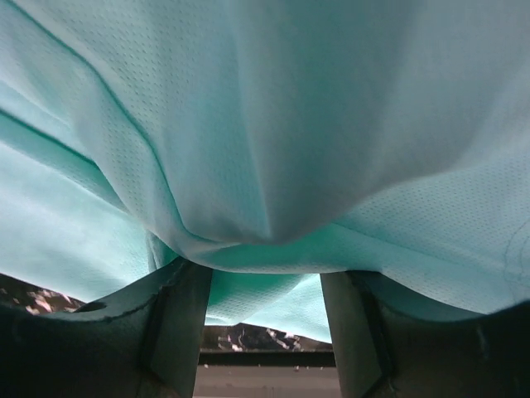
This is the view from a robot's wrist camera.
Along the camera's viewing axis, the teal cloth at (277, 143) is 3.7 in out.
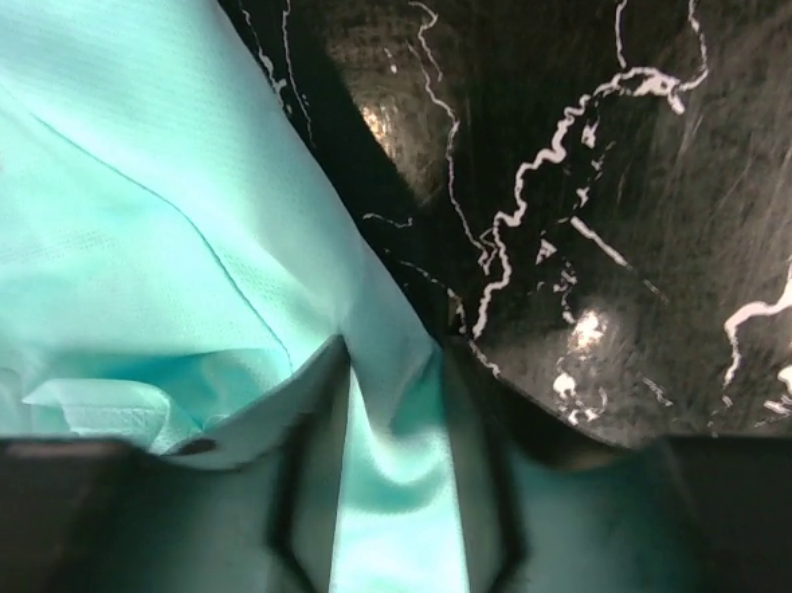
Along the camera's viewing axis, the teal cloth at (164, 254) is 5.8 in out.
